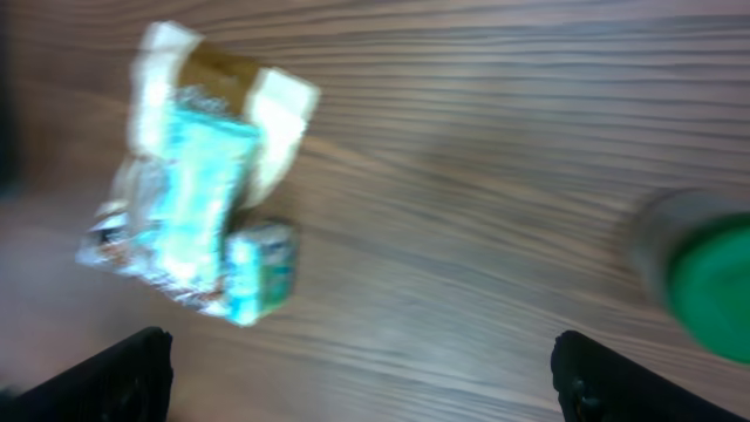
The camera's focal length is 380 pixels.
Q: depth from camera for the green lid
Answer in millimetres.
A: 165 millimetres
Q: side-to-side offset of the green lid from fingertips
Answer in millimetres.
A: right: 148 millimetres
